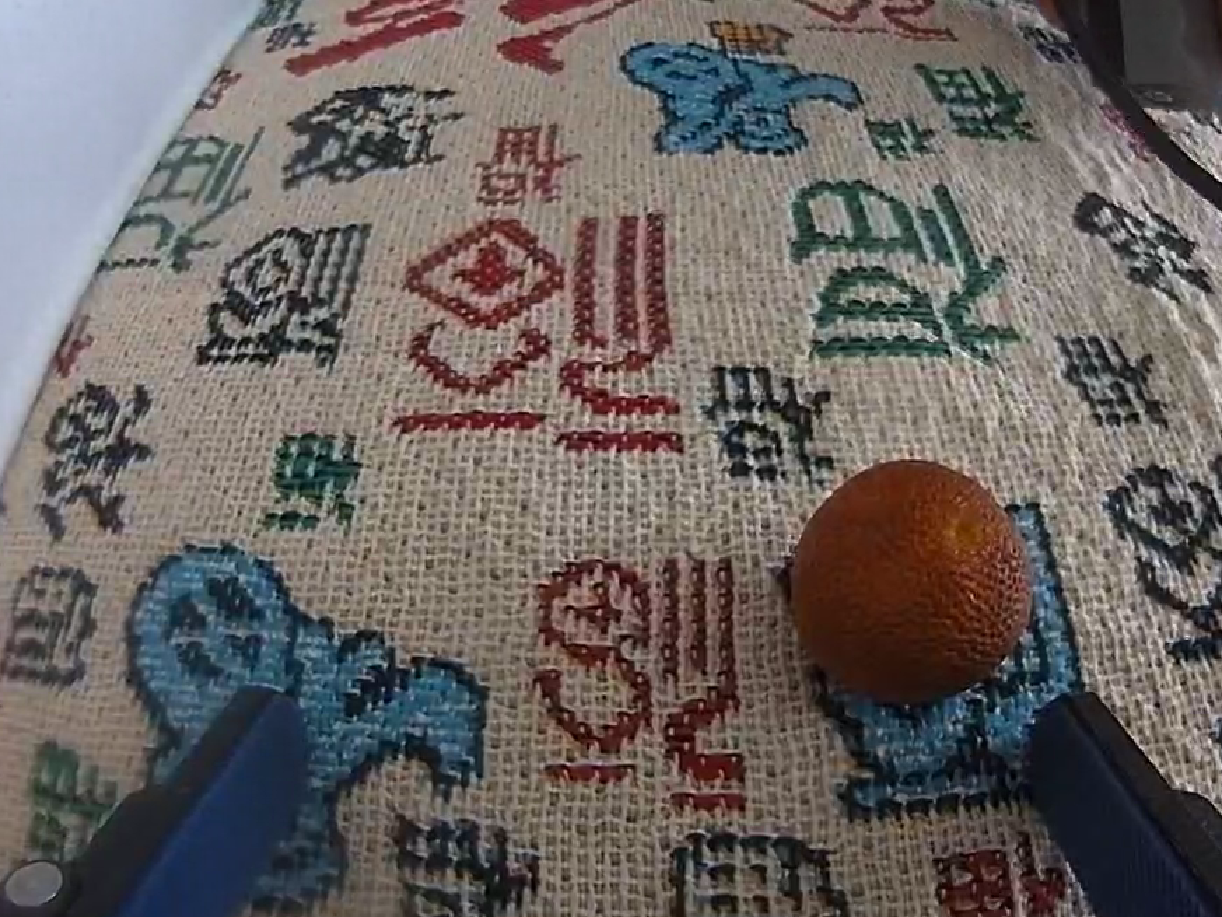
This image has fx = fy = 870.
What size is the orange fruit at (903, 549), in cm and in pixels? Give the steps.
Actual span ≈ 3.1 cm
Opposite edges: (891, 460), (926, 704)
Apparent span = √((926 − 891)² + (704 − 460)²) = 246 px
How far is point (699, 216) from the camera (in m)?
0.175
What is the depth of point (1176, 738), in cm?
10.8
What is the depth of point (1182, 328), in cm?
15.5
